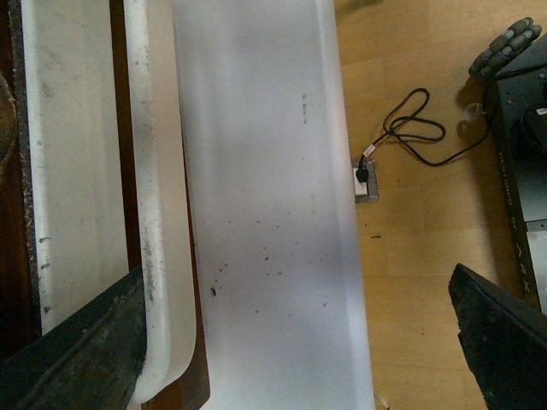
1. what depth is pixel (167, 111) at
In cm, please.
roughly 9.4 centimeters
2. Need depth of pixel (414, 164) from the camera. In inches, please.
roughly 36.1 inches
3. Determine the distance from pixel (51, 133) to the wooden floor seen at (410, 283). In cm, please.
roughly 96.7 centimeters
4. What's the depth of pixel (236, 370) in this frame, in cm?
roughly 26.7 centimeters
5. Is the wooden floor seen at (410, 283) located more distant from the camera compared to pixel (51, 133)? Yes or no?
yes
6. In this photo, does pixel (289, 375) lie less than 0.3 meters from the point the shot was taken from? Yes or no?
yes
